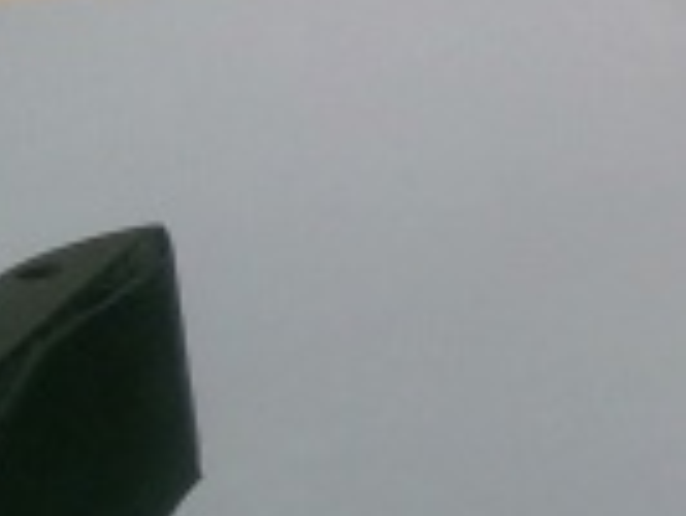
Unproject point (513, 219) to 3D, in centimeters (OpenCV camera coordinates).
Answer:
(4.8, -1.1, 30.8)

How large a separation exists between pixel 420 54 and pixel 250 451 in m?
0.20

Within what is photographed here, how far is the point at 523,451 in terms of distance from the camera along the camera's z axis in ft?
0.77

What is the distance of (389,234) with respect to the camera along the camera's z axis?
305mm

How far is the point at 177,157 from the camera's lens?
343mm

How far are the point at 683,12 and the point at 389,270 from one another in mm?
205

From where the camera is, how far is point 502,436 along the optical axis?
0.787 feet

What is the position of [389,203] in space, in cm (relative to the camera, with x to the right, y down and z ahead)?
(1.4, -1.5, 31.7)

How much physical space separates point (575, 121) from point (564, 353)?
0.383 ft

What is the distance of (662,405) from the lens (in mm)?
244

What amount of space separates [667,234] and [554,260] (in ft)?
0.12

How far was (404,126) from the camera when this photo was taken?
0.35 m

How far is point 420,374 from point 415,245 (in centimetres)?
5.1

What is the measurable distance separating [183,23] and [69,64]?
4.7 cm

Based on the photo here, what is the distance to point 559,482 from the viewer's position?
22.8 centimetres

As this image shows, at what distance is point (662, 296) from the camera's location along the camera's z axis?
27.5cm

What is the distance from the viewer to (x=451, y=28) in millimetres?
414

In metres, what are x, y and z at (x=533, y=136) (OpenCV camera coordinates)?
(0.060, -0.038, 0.346)
